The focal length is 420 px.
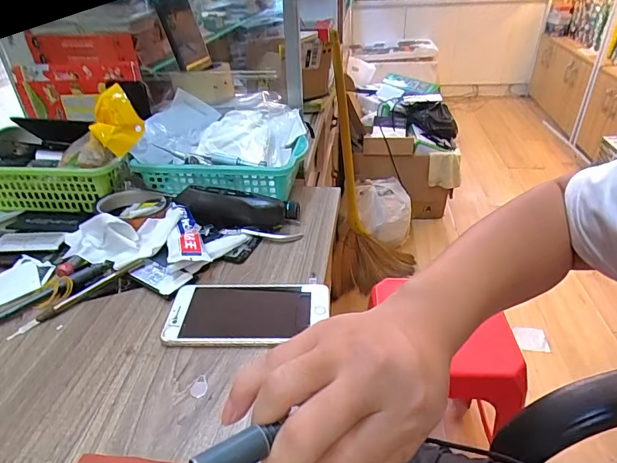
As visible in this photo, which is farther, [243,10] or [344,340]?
[243,10]

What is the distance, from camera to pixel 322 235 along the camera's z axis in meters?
0.52

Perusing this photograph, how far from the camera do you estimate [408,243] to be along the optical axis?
1.74 m

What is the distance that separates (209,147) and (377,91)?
1.72 metres

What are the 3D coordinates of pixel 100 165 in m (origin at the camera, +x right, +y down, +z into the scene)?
(-0.268, -0.084, 0.540)

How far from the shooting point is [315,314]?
40.1 centimetres

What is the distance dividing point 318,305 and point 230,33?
958mm

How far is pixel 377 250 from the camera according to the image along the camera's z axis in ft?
5.18

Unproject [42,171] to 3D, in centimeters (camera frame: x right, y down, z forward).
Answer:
(-34.3, -7.7, 53.9)

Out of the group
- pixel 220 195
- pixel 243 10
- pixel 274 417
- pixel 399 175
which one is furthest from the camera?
pixel 399 175

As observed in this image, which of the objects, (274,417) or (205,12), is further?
(205,12)

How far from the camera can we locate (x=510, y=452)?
0.45 metres

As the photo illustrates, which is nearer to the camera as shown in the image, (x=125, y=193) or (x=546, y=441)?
(x=546, y=441)

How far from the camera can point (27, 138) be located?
2.189 ft

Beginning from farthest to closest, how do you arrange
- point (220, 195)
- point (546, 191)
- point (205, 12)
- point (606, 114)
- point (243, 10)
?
point (606, 114) > point (243, 10) > point (205, 12) > point (220, 195) > point (546, 191)

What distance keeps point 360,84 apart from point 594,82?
1242 mm

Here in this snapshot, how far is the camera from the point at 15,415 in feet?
1.09

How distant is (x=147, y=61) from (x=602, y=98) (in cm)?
227.8

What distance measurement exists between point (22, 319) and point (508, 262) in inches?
18.23

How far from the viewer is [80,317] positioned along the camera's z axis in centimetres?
41.8

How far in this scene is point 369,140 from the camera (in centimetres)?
170.8

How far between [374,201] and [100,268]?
1256 millimetres

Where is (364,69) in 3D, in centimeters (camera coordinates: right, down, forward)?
(30.1, -86.9, 224.8)
